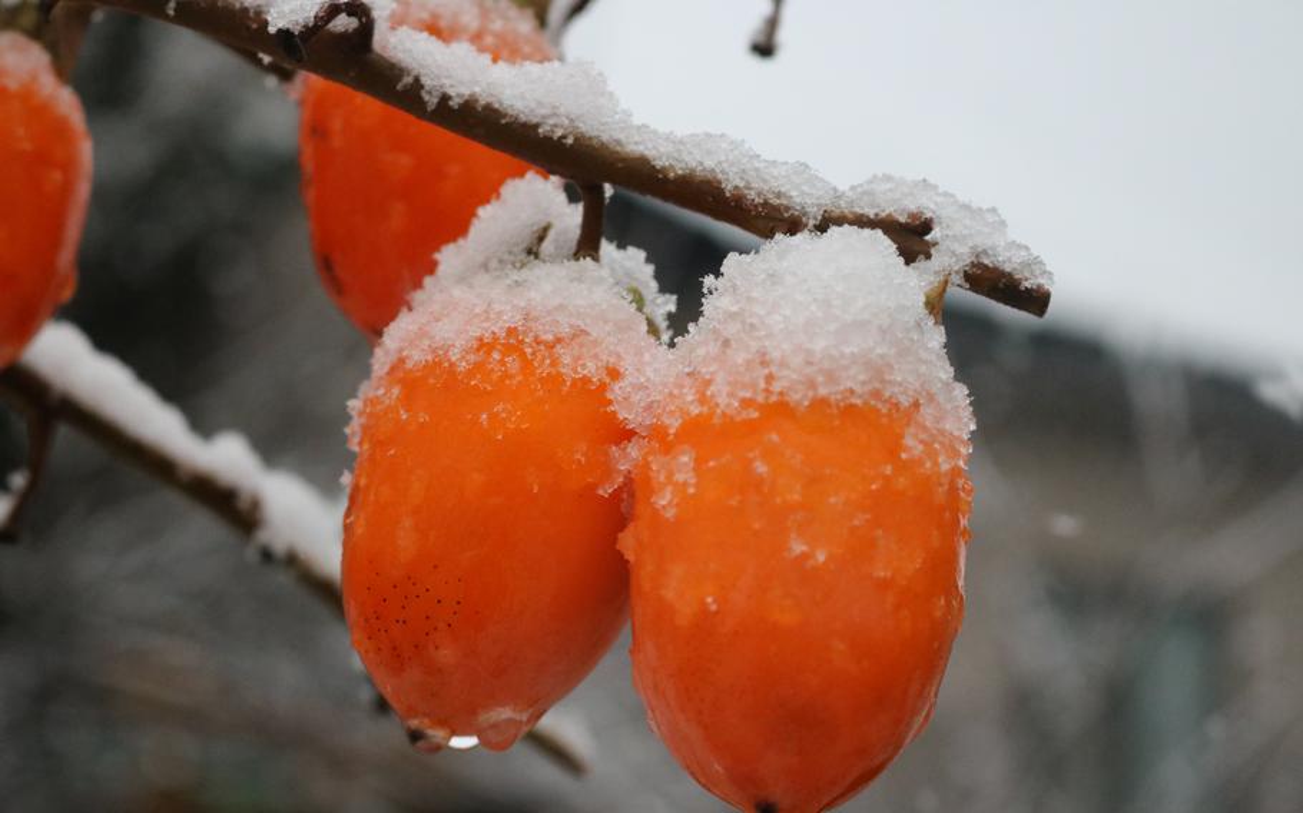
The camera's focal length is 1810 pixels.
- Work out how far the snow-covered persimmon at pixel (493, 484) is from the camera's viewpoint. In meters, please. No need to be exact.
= 0.26
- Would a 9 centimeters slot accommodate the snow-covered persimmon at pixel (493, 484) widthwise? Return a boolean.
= true
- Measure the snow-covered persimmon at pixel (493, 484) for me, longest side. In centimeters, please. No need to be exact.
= 8
